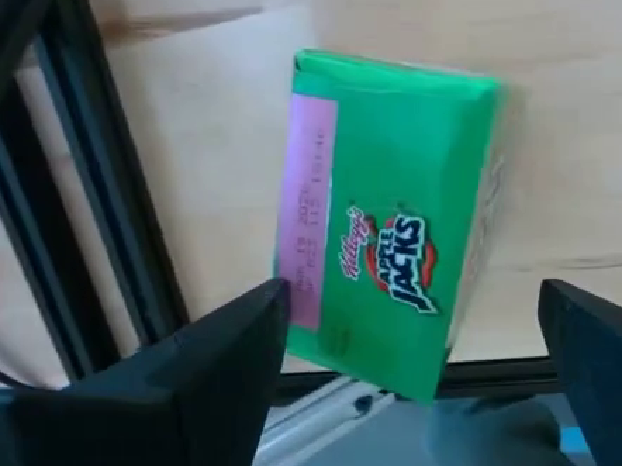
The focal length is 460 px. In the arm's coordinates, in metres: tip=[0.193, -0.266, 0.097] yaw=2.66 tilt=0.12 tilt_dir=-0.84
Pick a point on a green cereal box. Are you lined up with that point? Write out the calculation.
Green cereal box: at (384, 225)
Where the gripper would land: (422, 302)
Offset right in the image ≈ -0.008 m
Offset up in the image ≈ 0.020 m
Image right, in the arm's axes = (cos(yaw), sin(yaw)) = (cos(2.66), sin(2.66)) = (-0.886, 0.463)
Image up, in the arm's axes = (-sin(yaw), cos(yaw)) = (-0.463, -0.886)
Move = offset right × image right + offset up × image up = -0.008 × (-0.886, 0.463) + 0.020 × (-0.463, -0.886) = (-0.002, -0.021) m
New position = tip + move = (0.193, -0.266) + (-0.002, -0.021) = (0.191, -0.287) m
Distance to move = √((-0.002)² + (-0.021)²) = 0.021 m
Lined up (within 0.02 m)? 0.021 ≥ 0.02, so no
